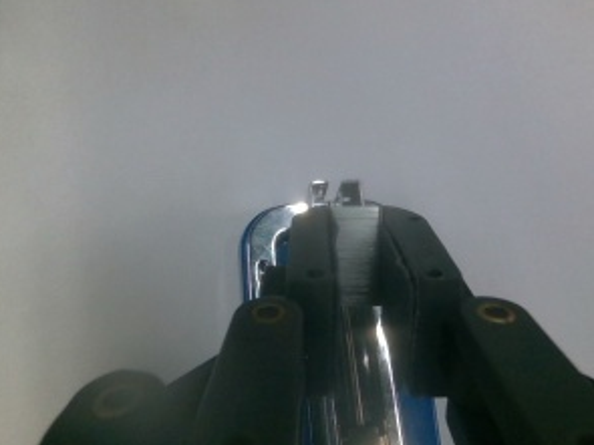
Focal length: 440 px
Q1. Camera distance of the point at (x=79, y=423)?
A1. 5.5 centimetres

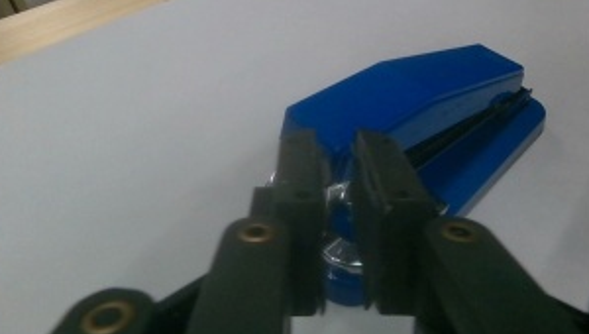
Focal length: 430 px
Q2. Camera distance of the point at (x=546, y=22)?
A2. 25.9 centimetres

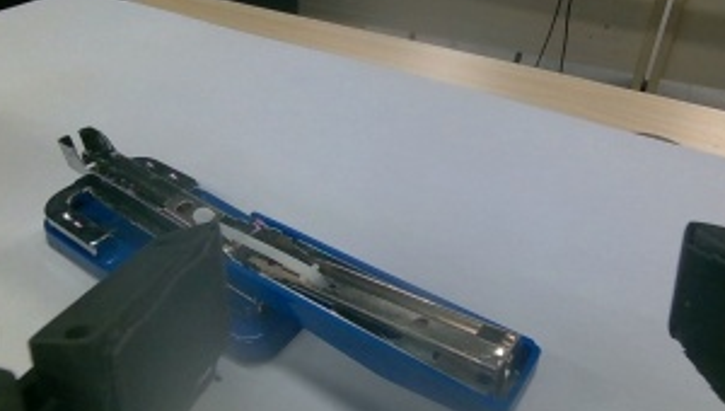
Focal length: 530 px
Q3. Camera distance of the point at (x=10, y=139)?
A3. 31.3 centimetres

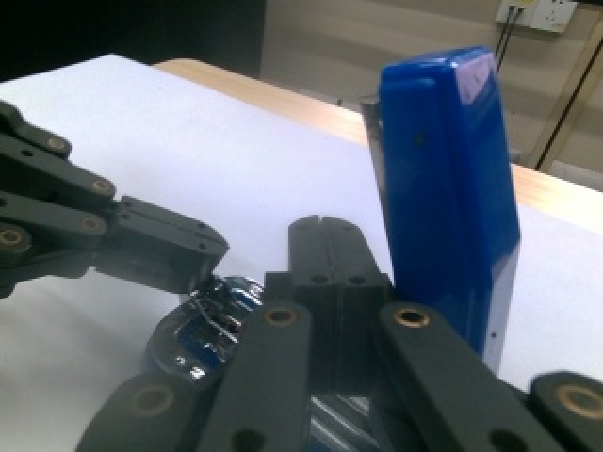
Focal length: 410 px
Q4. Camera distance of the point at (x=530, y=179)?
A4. 33.9 centimetres

